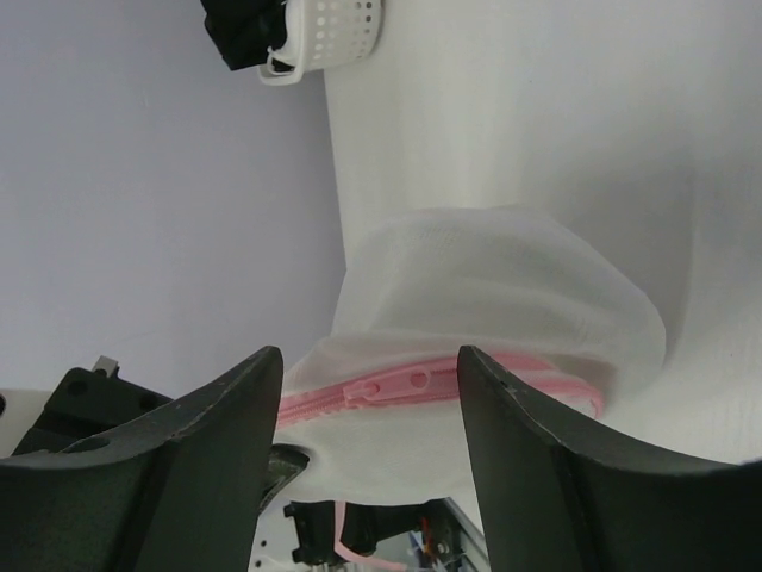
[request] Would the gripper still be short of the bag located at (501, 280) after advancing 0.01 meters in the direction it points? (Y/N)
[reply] Y.
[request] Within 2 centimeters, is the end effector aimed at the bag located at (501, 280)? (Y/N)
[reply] N.
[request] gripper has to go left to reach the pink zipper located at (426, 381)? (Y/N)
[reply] N.
